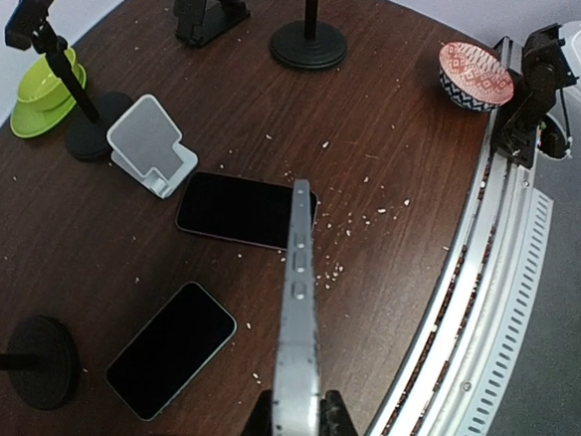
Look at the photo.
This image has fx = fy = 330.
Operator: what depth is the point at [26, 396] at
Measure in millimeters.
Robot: About 264 mm.
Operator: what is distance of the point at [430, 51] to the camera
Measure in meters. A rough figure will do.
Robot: The point at [430, 51] sits about 0.47 m away.
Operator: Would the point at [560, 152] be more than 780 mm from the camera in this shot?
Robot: No
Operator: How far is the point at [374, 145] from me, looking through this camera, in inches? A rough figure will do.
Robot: Maybe 16 in.
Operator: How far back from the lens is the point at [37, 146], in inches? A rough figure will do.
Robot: Its depth is about 16 in.
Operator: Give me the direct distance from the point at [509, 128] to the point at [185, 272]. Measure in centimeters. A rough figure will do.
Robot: Approximately 46 cm.
